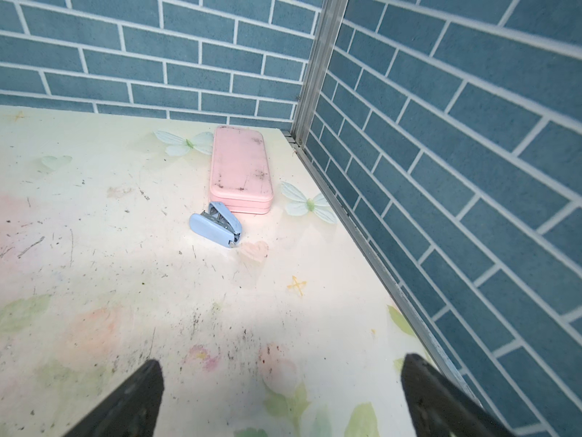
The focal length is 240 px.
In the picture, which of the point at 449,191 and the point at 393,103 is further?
the point at 393,103

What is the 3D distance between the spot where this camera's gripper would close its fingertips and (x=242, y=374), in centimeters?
14.3

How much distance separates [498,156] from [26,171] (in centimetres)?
55.8

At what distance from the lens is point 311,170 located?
1.741 ft

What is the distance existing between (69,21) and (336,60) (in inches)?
17.91

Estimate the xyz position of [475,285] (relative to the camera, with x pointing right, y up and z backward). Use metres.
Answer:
(0.218, -0.075, -0.302)

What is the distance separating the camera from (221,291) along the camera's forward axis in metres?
0.258

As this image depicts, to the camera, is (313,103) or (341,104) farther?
(313,103)

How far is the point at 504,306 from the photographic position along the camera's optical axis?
0.276m

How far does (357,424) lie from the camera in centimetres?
20.7

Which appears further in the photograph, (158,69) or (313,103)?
(313,103)

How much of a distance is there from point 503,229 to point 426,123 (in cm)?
15.5

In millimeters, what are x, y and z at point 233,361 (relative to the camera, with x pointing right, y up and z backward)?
(-52, -120, -214)

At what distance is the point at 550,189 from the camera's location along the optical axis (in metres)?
0.240

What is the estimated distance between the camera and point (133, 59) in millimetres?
433

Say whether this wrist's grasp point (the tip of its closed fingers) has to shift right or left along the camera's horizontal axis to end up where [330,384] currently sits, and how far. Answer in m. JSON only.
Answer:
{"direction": "right", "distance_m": 0.042}

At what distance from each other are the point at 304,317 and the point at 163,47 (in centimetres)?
48.7

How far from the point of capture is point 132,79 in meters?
0.452

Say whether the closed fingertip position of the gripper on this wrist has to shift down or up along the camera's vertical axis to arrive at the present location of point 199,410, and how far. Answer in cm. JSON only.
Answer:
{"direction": "down", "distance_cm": 8.6}

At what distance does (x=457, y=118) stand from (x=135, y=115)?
1.801 ft

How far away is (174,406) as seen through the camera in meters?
0.180

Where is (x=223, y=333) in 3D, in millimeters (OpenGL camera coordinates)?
(-65, -103, -228)

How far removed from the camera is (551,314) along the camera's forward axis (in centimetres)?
24.3

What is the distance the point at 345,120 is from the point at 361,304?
13.44 inches

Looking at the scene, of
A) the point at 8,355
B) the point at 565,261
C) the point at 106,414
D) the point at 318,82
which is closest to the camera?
the point at 106,414

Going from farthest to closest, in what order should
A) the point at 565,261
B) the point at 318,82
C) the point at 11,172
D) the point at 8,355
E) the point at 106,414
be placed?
the point at 318,82
the point at 11,172
the point at 565,261
the point at 8,355
the point at 106,414

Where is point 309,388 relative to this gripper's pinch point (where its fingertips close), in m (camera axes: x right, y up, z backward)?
(0.022, -0.089, -0.124)
